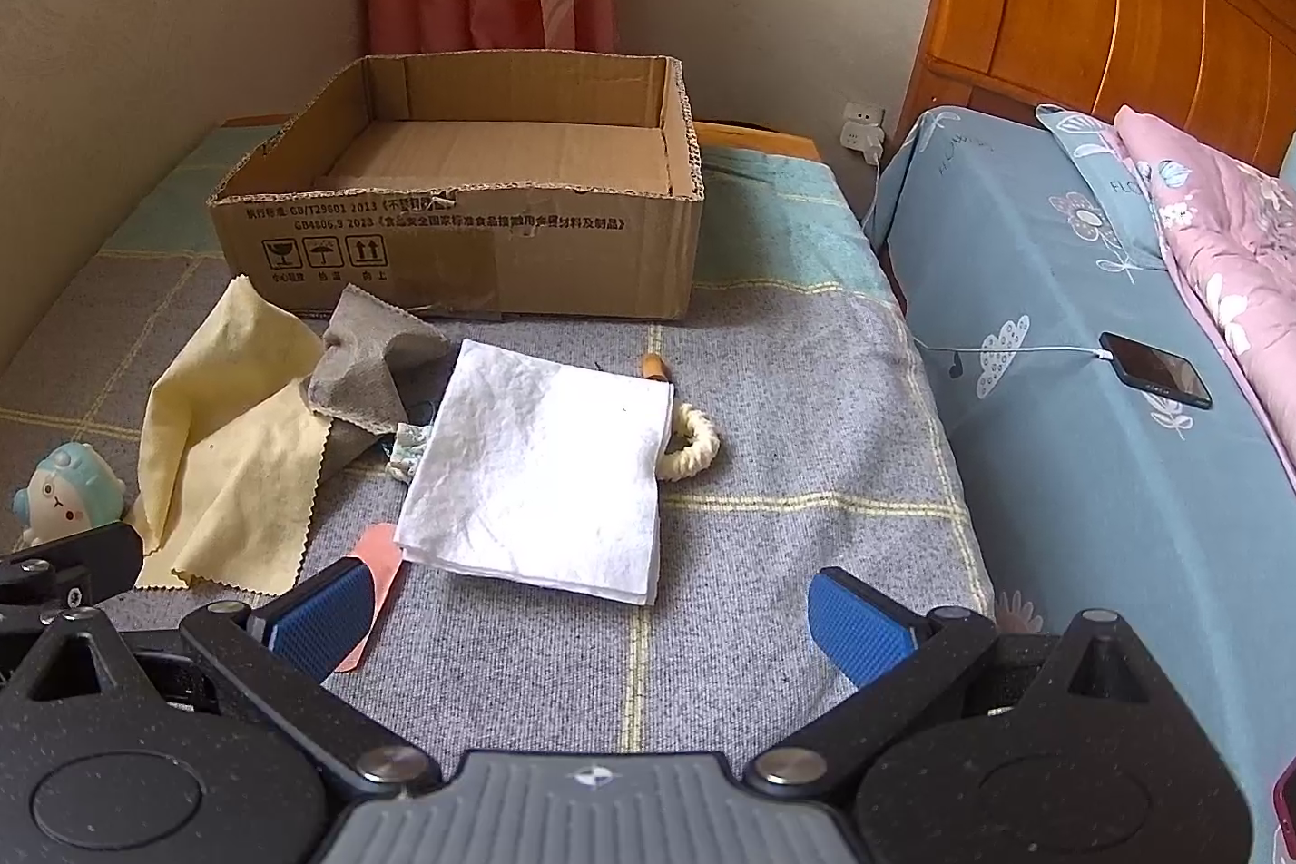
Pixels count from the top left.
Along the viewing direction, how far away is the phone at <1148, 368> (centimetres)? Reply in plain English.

From the viewpoint of this photo, the phone at <1148, 368> is 54.0 centimetres away.

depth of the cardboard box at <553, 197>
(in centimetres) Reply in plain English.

Looking through the camera, the cardboard box at <553, 197> is about 30.0 centimetres away.

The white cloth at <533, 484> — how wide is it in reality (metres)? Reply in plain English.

The estimated width of the white cloth at <533, 484> is 0.090 metres.

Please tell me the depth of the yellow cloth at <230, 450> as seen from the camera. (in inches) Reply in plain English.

The yellow cloth at <230, 450> lies at roughly 10.4 inches from the camera.

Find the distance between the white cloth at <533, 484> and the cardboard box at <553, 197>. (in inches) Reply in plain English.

Measured in 3D, the distance from the white cloth at <533, 484> to the cardboard box at <553, 197> is 5.2 inches.

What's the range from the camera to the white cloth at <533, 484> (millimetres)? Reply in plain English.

Relative to the camera, the white cloth at <533, 484> sits at a depth of 263 millimetres.

